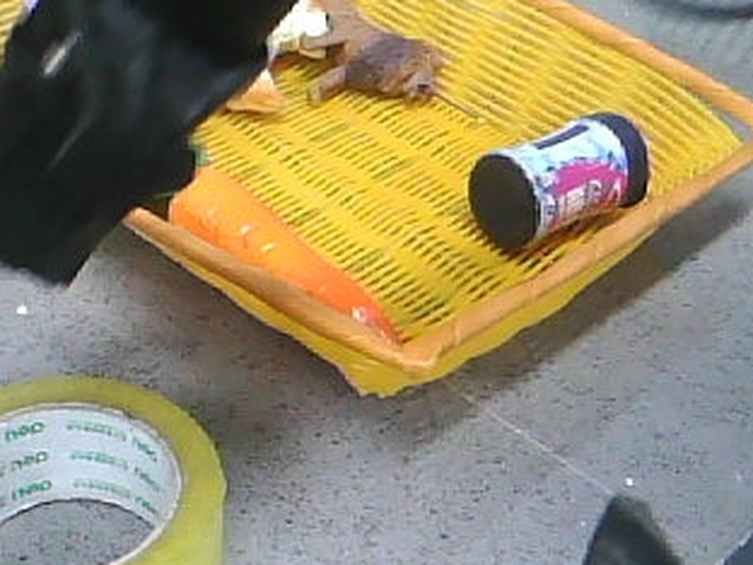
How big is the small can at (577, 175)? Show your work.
Physical size ≈ 8.9 cm
Opposite edges: (474, 215), (648, 149)
Size in the image = √((648 - 474)² + (215 - 149)²) = 186 px
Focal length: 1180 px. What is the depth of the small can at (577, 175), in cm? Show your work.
Depth = focal length × physical size / size in the image = 1180 × 8.9 / 186 = 56.5 cm
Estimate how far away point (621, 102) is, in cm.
62.0
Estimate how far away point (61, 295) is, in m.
0.545
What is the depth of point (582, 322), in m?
0.545
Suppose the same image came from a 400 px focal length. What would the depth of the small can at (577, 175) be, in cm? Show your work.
Depth = focal length × physical size / size in the image = 400 × 8.9 / 186 = 19.1 cm
